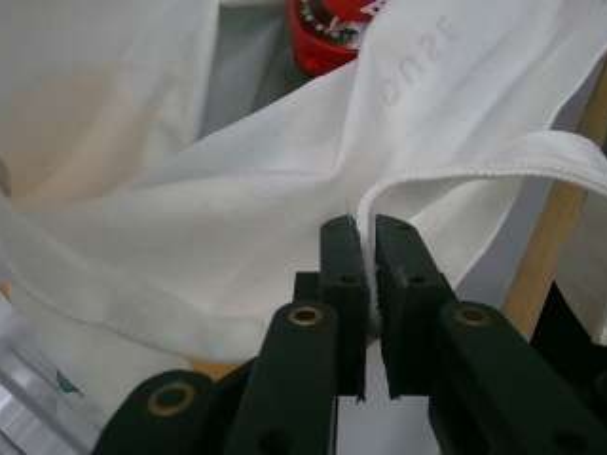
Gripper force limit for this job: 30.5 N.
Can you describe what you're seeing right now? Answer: My dark gripper fingers are pinching the edge of a white cloth with faint lettering on it, with a round red object behind it at the top and a strip of wood on the right.
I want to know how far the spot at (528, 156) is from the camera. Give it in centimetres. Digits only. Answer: 9.5
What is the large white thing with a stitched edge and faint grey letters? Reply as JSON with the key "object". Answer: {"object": "cloth"}
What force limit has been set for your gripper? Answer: 30.5 N
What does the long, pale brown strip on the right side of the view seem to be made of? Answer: It seems to be made of wood.
